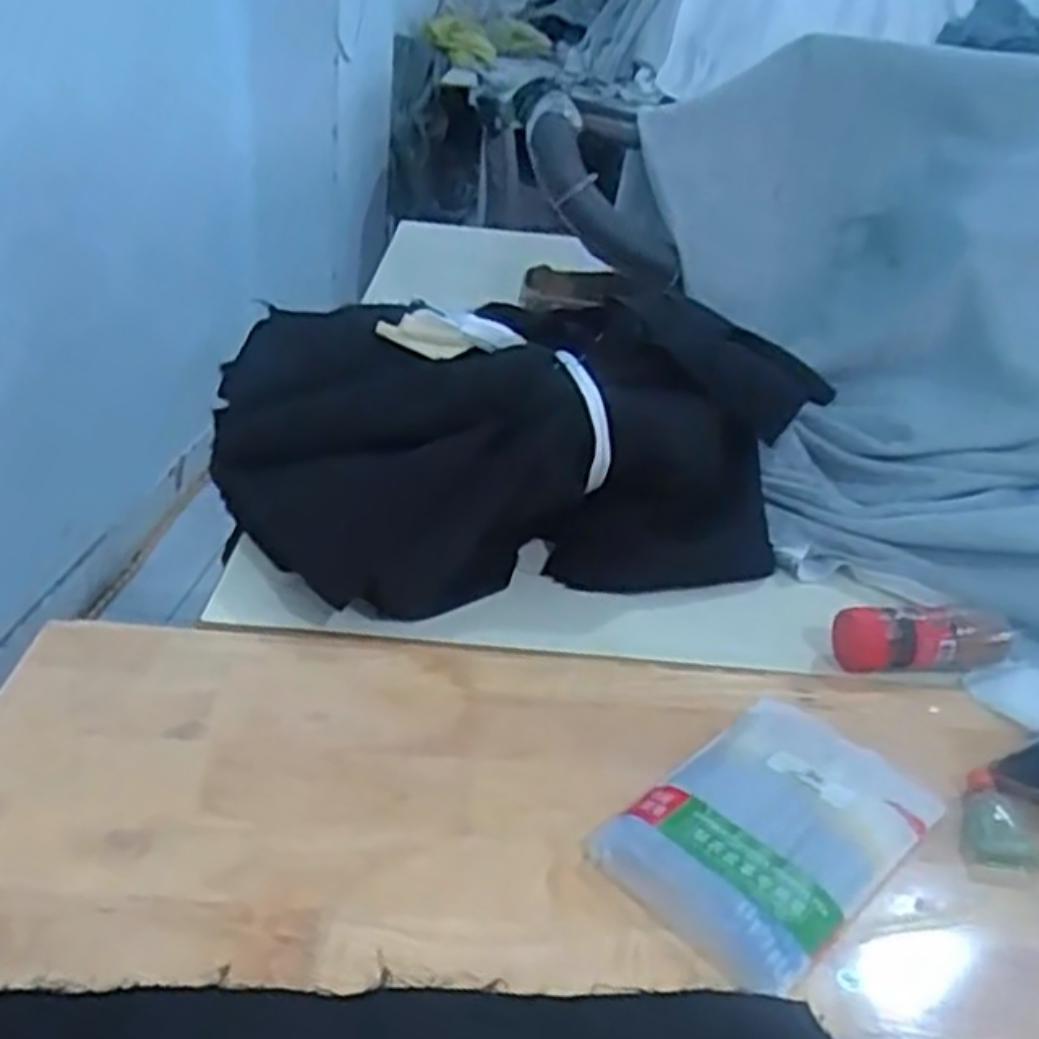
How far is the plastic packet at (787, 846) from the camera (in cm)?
52.0
